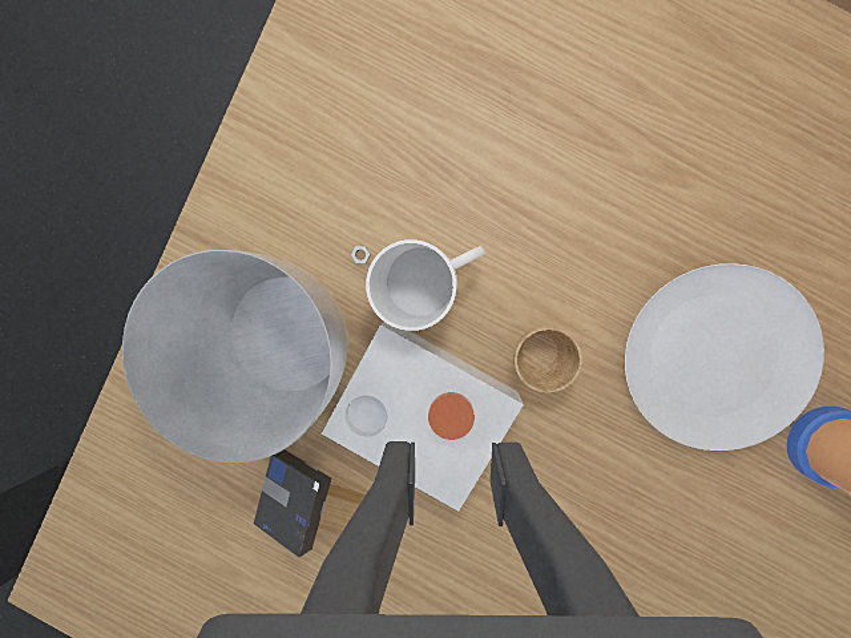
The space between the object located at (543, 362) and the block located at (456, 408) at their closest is 20 mm.
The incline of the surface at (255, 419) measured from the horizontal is 79°.
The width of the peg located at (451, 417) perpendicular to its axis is 50 mm.
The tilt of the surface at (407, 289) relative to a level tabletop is 0°.
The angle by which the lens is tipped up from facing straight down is 8°.
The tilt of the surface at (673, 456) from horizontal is 0°.
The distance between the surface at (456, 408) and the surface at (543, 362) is 125 mm.
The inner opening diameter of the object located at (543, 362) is 65 mm.
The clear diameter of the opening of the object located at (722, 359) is 209 mm.
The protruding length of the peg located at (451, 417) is 11 mm.
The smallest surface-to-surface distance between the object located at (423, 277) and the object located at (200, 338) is 37 mm.
